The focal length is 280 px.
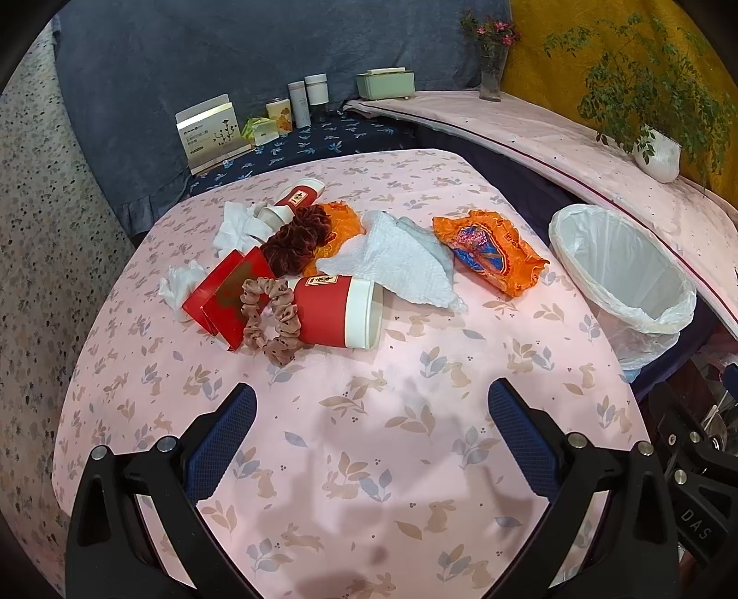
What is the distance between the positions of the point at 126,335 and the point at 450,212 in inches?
18.38

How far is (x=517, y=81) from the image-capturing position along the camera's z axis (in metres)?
0.85

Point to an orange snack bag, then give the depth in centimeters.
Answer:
(491,251), 27.9 centimeters

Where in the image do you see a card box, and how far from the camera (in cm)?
[210,132], 73.2 cm

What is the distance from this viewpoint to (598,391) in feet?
0.56

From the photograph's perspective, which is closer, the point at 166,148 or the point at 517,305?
the point at 517,305

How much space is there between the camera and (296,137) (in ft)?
2.65

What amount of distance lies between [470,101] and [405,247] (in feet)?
3.18

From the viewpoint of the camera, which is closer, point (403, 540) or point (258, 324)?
point (403, 540)

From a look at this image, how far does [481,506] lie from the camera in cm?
13.8

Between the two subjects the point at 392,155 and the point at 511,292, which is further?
the point at 392,155

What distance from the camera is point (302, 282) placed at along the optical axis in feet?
0.78

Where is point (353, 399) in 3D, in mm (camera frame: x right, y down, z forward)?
(-13, 75, 202)

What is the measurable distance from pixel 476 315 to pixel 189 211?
0.56m

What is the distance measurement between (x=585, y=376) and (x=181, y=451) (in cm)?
27.0

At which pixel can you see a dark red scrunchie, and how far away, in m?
[295, 240], 0.286 m

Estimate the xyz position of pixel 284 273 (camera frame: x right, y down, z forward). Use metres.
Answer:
(-0.093, -0.027, 0.299)

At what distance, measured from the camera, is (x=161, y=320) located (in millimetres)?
278

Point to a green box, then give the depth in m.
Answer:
(385, 83), 0.782 m

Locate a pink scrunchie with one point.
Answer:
(272, 318)

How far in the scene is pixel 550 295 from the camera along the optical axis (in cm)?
24.5

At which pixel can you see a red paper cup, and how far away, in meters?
(339, 311), 0.213 meters

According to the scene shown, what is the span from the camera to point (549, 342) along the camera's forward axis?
0.21 meters
